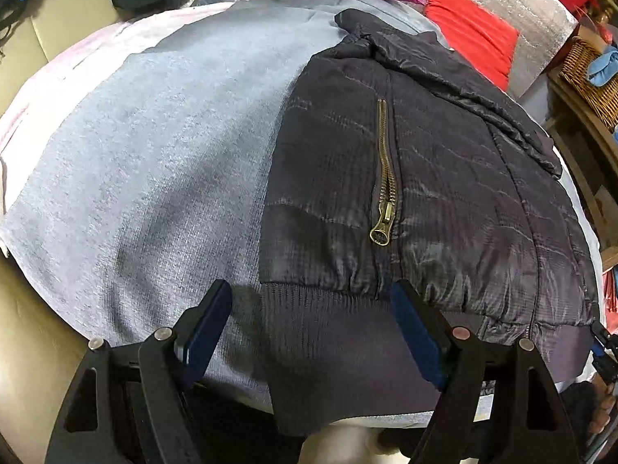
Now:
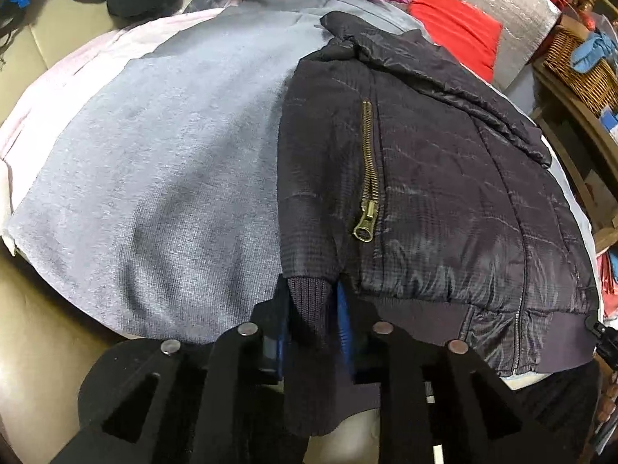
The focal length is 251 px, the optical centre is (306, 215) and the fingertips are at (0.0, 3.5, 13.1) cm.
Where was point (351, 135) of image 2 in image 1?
[366, 135]
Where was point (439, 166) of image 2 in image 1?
[455, 171]
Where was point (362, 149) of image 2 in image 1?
[378, 150]
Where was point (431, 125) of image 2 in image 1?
[447, 129]
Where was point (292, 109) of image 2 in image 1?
[298, 111]
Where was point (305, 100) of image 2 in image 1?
[311, 103]
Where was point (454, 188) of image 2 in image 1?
[470, 194]
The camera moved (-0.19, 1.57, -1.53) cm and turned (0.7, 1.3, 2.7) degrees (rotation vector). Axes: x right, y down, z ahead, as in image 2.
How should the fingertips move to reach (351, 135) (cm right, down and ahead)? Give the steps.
Same point in image 1: (366, 135)
Lens distortion: too large to triangulate
Depth by eye ≈ 17.0 cm
Right of the camera ≈ 3.2 cm
Down from the camera ≈ -5.7 cm
From the fingertips = (right, down, depth) − fingertips = (3.2, -5.7, 17.0) − (0.0, 3.5, 13.1) = (3.2, -9.2, 3.9) cm
Would closing now pinch that exact spot? no
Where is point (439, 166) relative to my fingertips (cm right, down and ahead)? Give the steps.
Same point in image 1: (455, 171)
Lens distortion: too large to triangulate
Depth by eye ≈ 18.5 cm
Right of the camera ≈ 11.0 cm
Down from the camera ≈ -4.1 cm
From the fingertips = (right, down, depth) − fingertips = (11.0, -4.1, 18.5) − (0.0, 3.5, 13.1) = (11.0, -7.6, 5.4) cm
Would closing now pinch that exact spot? no
